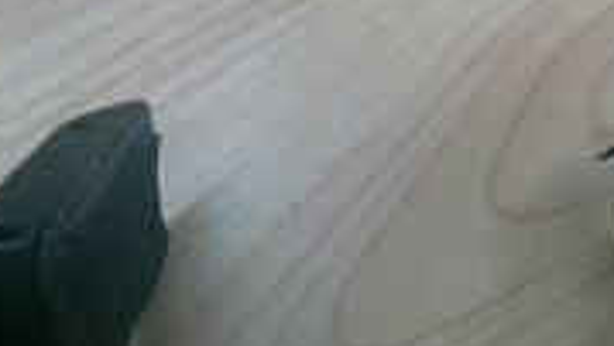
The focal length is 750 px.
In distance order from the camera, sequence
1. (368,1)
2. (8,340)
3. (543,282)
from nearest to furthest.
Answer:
(8,340) < (543,282) < (368,1)

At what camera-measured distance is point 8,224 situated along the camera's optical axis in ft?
0.232

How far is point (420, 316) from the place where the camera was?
0.101m

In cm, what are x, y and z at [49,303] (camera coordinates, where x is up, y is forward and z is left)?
(-1.2, 6.9, 2.3)

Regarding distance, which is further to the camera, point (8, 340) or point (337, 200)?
point (337, 200)

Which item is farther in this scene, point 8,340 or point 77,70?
point 77,70

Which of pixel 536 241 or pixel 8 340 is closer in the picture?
pixel 8 340

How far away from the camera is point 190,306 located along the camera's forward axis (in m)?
0.103

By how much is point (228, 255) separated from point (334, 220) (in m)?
0.016

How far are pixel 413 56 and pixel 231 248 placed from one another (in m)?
0.043

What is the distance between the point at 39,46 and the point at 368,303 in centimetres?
6.7

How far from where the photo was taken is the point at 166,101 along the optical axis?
11.7 cm

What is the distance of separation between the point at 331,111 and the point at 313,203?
1.6 cm

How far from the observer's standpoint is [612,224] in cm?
10.7

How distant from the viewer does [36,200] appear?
0.246 feet

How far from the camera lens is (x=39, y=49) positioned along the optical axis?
0.121 meters

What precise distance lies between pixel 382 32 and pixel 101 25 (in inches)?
1.81

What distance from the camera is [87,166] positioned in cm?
8.2

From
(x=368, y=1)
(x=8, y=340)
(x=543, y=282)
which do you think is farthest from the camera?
(x=368, y=1)

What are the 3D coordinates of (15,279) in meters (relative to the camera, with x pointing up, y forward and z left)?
(-0.010, 0.068, 0.026)

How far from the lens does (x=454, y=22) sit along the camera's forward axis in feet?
0.401

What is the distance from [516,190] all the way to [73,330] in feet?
0.217

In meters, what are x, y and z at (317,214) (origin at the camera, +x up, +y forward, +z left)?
(-0.006, 0.108, -0.002)
